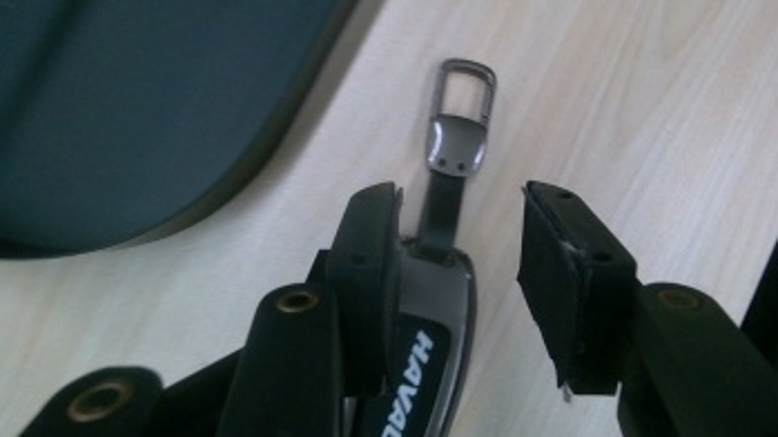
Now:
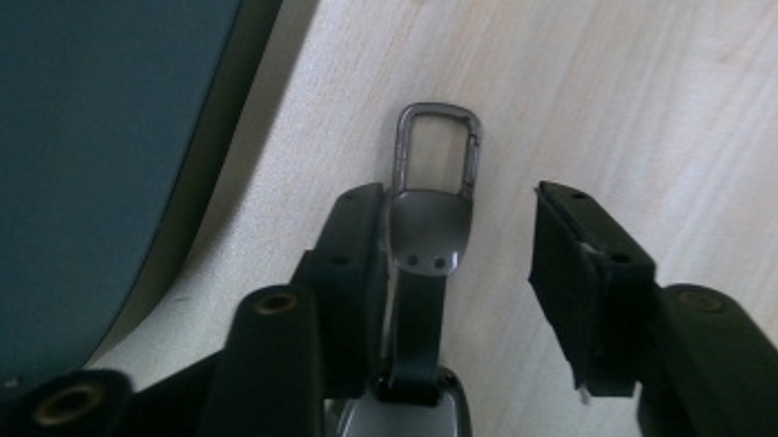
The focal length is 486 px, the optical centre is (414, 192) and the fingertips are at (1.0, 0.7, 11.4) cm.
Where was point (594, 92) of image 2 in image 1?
[575, 69]
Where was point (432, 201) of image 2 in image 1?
[459, 126]
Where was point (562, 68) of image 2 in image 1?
[554, 49]
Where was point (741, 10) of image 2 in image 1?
[678, 25]
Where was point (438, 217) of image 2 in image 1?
[462, 136]
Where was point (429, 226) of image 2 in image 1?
[455, 142]
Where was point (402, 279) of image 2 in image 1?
[432, 178]
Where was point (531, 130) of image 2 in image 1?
[531, 89]
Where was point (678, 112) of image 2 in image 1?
[635, 90]
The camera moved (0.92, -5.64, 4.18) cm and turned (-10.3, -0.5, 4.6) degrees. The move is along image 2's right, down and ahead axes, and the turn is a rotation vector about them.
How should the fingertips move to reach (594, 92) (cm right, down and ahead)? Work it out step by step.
Match in image 1: (575, 69)
Lens distortion: small
Corrected for the turn = (575, 69) rotated by (10.3, 0.5, -4.6) degrees = (576, -44)
Shift in y = -44 - 92 = -136 px
Pixels from centre = -44 - 192 = -236 px
Depth = (focal length * move down - pixels from centre * move ahead) / shift = (486 * (-5.64) - (-236) * 4.18) / (-136) = (-2741.04 - (-986.48)) / (-136) = -1754.56 / (-136) = 12.9 cm
Right of the camera = (x - centre x) * depth / focal length = (594 - 414) * 12.9 / 486 = 4.8 cm
Down from the camera = (y - centre y) * depth / focal length = (92 - 192) * 12.9 / 486 = -2.7 cm
Offset = (right, down, depth) - fingertips = (4.8, -2.7, 12.9) - (1.0, 0.7, 11.4) = (3.8, -3.4, 1.5) cm
Between the fingers? no
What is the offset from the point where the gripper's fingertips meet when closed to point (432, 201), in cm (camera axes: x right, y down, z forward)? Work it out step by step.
Match in image 1: (459, 126)
Lens distortion: small
Corrected for the turn = (459, 126) rotated by (10.3, 0.5, -4.6) degrees = (456, 30)
Shift in y = 30 - 201 = -171 px
Pixels from centre = 30 - 192 = -162 px
Depth = (focal length * move down - pixels from centre * move ahead) / shift = (486 * (-5.64) - (-162) * 4.18) / (-171) = (-2741.04 - (-677.16)) / (-171) = -2063.88 / (-171) = 12.1 cm
Right of the camera = (x - centre x) * depth / focal length = (432 - 414) * 12.1 / 486 = 0.4 cm
Down from the camera = (y - centre y) * depth / focal length = (201 - 192) * 12.1 / 486 = 0.2 cm
Offset = (right, down, depth) - fingertips = (0.4, 0.2, 12.1) - (1.0, 0.7, 11.4) = (-0.6, -0.5, 0.7) cm
Between the fingers? maybe
